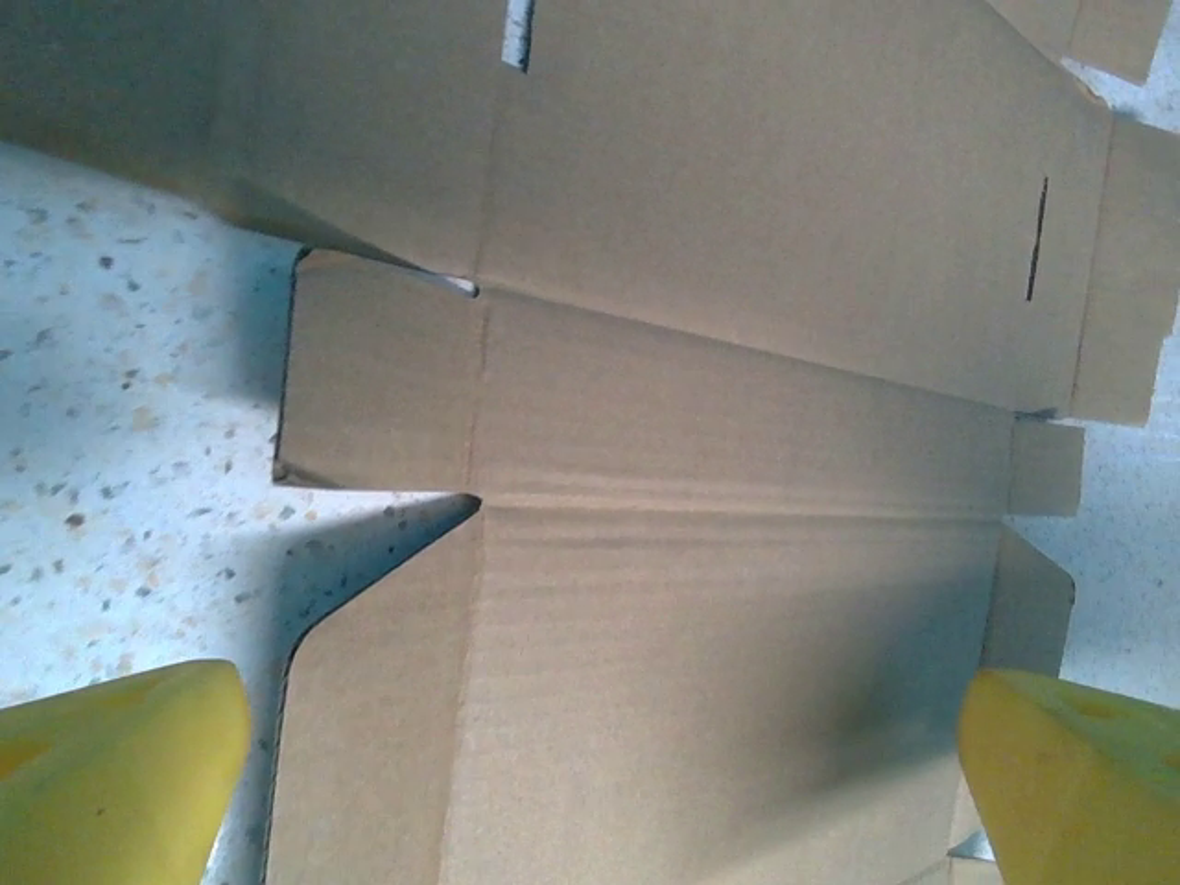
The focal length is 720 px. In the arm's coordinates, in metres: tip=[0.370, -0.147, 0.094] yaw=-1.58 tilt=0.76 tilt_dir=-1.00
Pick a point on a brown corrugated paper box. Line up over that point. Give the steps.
Brown corrugated paper box: at (784, 247)
Where the gripper would land: (372, 571)
Offset right in the image ≈ 0.133 m
Offset up in the image ≈ 0.083 m
Image right, in the arm's axes = (cos(yaw), sin(yaw)) = (cos(-1.58), sin(-1.58)) = (-0.009, -1.000)
Image up, in the arm's axes = (-sin(yaw), cos(yaw)) = (1.000, -0.009)
Move = offset right × image right + offset up × image up = 0.133 × (-0.009, -1.000) + 0.083 × (1.000, -0.009) = (0.082, -0.134) m
Goal = tip + move = (0.370, -0.147) + (0.082, -0.134) = (0.452, -0.281) m
Length of the move = √(0.082² + (-0.134)²) = 0.157 m
Lined up to begin with (within 0.02 m)? 0.157 ≥ 0.02, so no
